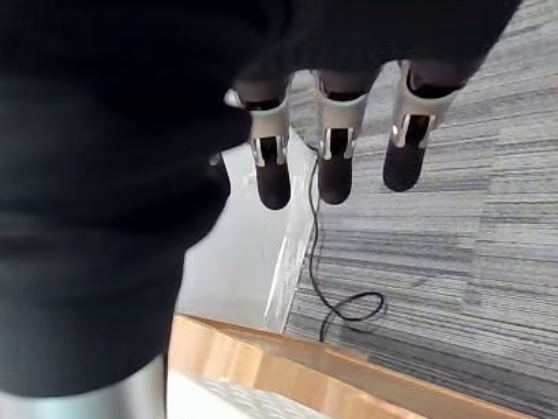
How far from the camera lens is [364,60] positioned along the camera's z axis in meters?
0.089

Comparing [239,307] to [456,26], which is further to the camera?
[239,307]

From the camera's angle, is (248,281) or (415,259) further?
(248,281)

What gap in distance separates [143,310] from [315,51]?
0.055 metres

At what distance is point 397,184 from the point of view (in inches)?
7.10

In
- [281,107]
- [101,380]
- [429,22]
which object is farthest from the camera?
[281,107]

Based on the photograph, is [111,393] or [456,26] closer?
[111,393]

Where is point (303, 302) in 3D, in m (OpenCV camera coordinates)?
(0.047, 0.177, 0.806)

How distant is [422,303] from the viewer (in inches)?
25.43

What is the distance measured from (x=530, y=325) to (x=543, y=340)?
0.077 feet

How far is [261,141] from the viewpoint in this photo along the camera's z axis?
0.514 feet

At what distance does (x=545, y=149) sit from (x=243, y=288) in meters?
0.510

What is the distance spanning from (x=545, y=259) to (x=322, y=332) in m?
0.358

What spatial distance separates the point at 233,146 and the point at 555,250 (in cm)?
60.6

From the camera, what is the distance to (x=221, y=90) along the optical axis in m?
0.058

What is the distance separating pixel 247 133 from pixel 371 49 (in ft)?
0.108

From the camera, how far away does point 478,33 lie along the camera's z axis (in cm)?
8.7

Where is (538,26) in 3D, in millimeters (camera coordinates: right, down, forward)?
(378, -264, 686)

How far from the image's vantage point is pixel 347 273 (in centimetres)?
76.6

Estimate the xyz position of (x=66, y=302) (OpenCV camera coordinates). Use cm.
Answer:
(-2.7, 1.2, 5.3)

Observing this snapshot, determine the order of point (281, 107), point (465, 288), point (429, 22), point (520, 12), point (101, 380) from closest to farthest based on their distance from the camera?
point (101, 380) → point (429, 22) → point (281, 107) → point (465, 288) → point (520, 12)

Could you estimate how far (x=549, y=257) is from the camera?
55.6 cm

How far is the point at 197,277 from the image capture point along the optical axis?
73.8cm
